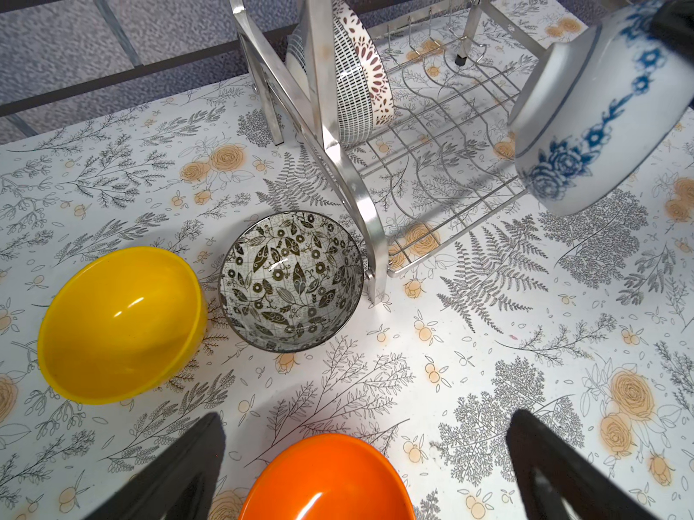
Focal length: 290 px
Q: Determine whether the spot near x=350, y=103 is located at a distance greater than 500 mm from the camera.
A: no
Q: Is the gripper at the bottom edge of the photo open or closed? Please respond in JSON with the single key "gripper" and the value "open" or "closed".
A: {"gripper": "open"}
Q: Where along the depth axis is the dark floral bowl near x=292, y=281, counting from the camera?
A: 295 mm
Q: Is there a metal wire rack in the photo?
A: Yes, a metal wire rack stands on the table.
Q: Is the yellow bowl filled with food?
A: No, it is empty.
